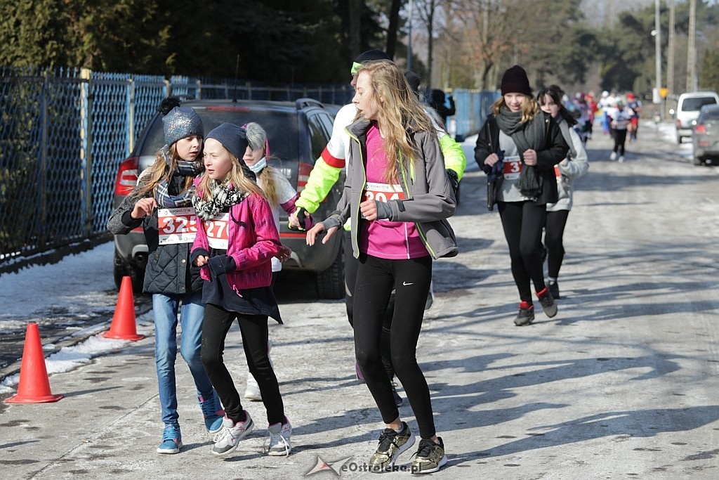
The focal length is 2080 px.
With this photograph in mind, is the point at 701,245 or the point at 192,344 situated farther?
the point at 701,245

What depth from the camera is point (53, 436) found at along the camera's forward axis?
10.6 m

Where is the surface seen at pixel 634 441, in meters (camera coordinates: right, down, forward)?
(1.35, 0.99, 10.23)

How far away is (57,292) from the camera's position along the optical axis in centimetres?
1859

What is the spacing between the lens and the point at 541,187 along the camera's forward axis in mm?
15546

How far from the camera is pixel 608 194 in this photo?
125 ft

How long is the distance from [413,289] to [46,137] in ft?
42.9

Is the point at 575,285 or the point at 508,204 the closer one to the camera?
the point at 508,204

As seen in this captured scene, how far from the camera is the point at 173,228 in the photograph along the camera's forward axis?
9.76m

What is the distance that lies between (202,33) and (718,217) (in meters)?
14.1

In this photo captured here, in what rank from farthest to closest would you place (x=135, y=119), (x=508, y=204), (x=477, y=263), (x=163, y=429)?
1. (x=135, y=119)
2. (x=477, y=263)
3. (x=508, y=204)
4. (x=163, y=429)

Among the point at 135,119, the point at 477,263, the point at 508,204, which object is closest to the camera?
the point at 508,204

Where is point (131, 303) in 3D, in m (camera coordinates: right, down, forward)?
(-1.64, 0.46, 15.00)

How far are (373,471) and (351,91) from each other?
153 ft

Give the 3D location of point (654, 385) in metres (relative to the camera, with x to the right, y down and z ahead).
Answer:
(1.77, 0.87, 12.49)

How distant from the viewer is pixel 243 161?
972 cm

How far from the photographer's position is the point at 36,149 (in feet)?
70.3

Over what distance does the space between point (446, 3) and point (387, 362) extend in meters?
62.7

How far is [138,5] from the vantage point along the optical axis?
37.1 m

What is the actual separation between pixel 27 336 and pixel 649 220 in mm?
19408

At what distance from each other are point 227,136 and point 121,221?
2.25ft

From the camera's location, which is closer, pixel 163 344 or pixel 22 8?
pixel 163 344

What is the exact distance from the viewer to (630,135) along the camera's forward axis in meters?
74.2
